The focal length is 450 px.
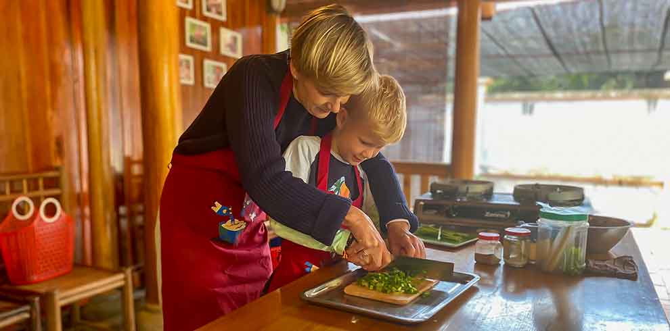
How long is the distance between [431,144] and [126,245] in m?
2.29

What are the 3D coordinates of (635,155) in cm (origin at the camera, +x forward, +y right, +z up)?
(747, 504, 16)

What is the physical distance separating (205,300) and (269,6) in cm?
320

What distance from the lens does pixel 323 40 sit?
92 centimetres

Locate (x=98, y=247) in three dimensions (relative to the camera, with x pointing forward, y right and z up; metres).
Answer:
(2.68, -1.42, -0.49)

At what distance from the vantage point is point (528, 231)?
113 centimetres

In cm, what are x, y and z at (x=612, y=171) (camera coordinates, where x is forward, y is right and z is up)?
(757, 471, -11)

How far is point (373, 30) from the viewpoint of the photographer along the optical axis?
3586 mm

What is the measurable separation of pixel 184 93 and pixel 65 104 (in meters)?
0.80

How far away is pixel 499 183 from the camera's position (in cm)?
625

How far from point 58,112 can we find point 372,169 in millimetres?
2069

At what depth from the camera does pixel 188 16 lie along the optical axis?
124 inches

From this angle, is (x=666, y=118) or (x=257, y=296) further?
(x=666, y=118)

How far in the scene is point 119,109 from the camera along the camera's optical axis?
9.27 ft

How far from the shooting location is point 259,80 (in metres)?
1.00

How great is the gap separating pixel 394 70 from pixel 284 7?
1123 mm

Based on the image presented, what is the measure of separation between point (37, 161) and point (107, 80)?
63 centimetres

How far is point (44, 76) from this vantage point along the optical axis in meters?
2.45

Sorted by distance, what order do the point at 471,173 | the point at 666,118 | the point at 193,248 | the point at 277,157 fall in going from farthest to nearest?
the point at 666,118 → the point at 471,173 → the point at 193,248 → the point at 277,157

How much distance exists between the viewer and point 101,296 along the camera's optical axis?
2.88 meters

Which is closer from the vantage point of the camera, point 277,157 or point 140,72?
point 277,157

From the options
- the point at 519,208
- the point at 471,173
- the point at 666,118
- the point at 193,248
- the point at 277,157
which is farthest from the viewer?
the point at 666,118
